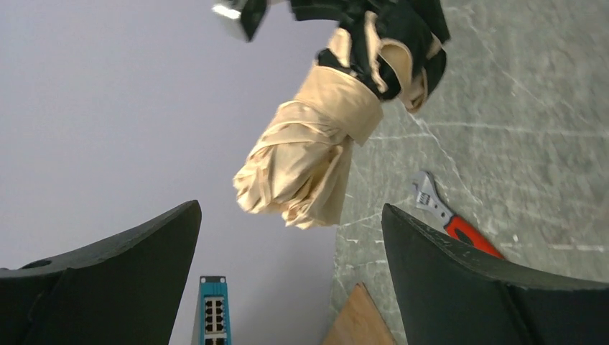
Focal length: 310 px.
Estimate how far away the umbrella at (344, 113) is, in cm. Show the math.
Real size ≈ 13.0 cm
Edges: (274, 212), (397, 40)
Size in the image = sqrt((397 - 274)^2 + (212 - 40)^2) = 211 px
Distance from the camera = focal length * real size / size in the image = 310 * 13.0 / 211 = 19.1 cm
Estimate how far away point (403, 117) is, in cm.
65.2
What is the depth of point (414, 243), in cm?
10.6
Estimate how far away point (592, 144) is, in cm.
34.1
